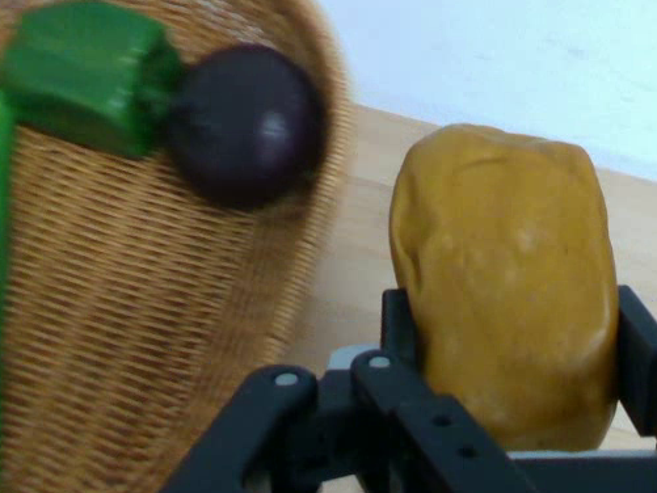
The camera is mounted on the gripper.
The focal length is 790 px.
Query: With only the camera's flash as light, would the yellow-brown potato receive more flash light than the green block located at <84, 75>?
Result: yes
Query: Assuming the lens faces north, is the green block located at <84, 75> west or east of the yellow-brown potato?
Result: west
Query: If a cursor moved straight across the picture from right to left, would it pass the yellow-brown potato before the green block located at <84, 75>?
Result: yes
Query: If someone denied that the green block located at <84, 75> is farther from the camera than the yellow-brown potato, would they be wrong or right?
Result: wrong
